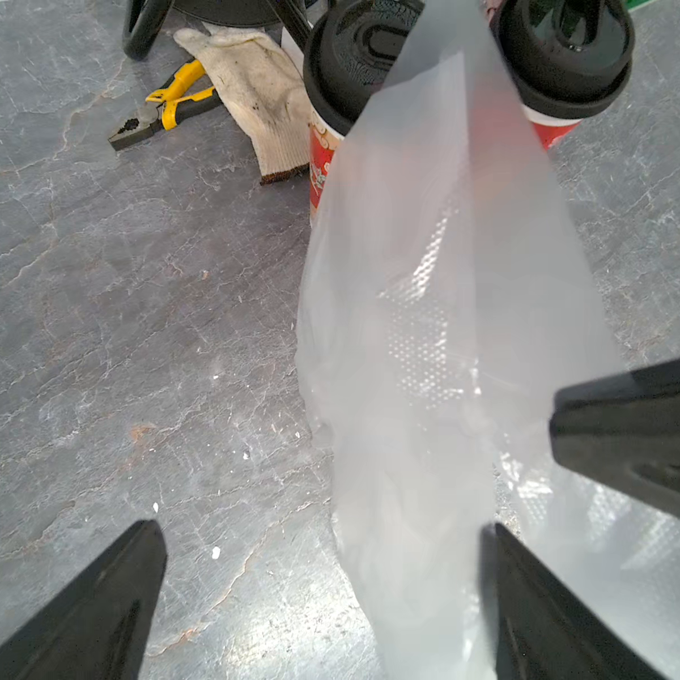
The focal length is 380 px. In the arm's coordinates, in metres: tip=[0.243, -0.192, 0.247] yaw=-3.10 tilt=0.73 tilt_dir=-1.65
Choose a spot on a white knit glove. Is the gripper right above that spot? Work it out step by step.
White knit glove: at (256, 88)
Where the gripper would land: (286, 468)
Offset right in the picture: about -0.035 m
Offset up in the picture: about 0.341 m
Picture right, in the arm's axes = (cos(yaw), sin(yaw)) = (cos(-3.10), sin(-3.10)) = (-0.999, -0.042)
Picture up, in the arm's axes = (-sin(yaw), cos(yaw)) = (0.042, -0.999)
Move = offset right * picture right + offset up * picture up = -0.035 * (-0.999, -0.042) + 0.341 * (0.042, -0.999) = (0.049, -0.339) m
New position = tip + move = (0.243, -0.192) + (0.049, -0.339) = (0.292, -0.531) m
Distance to move = sqrt(0.049^2 + (-0.339)^2) = 0.343 m
Lined up (within 0.02 m)? 0.343 >= 0.02, so no
